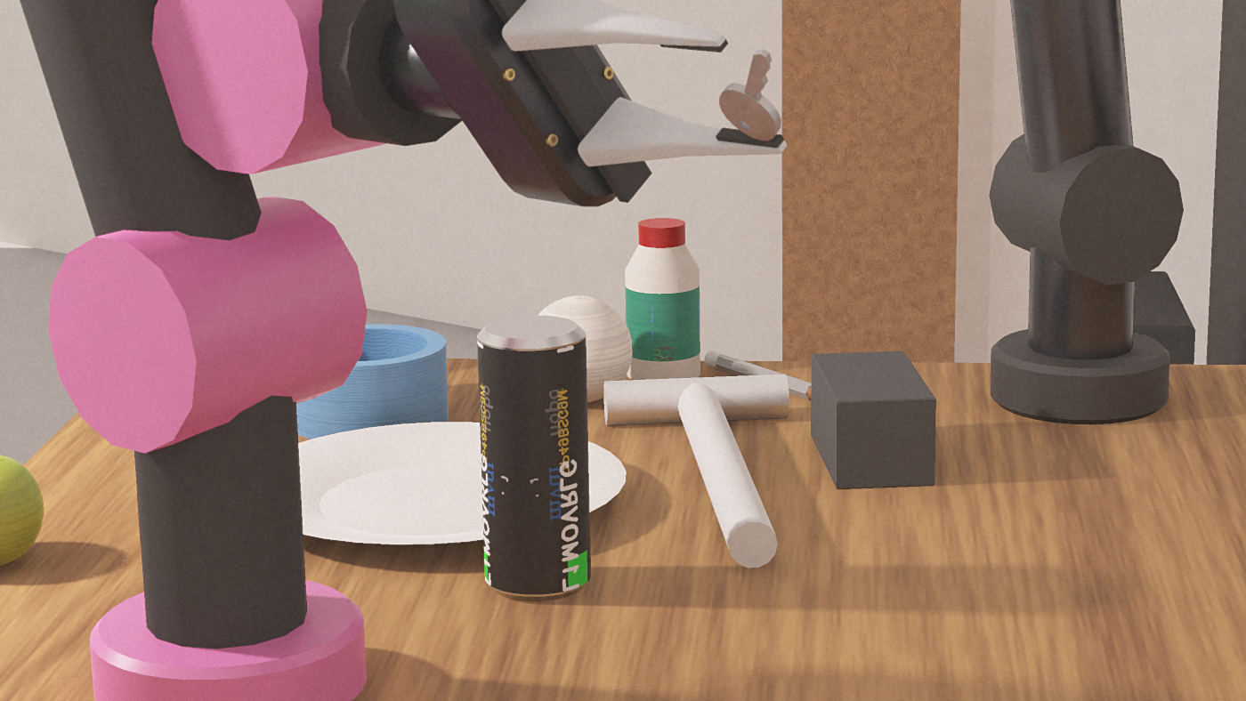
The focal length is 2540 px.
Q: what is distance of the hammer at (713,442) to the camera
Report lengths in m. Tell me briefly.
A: I'd say 1.42 metres.
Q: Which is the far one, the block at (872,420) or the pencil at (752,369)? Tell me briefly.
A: The pencil, I'd say.
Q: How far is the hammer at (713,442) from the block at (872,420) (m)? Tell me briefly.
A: My estimate is 0.09 metres.
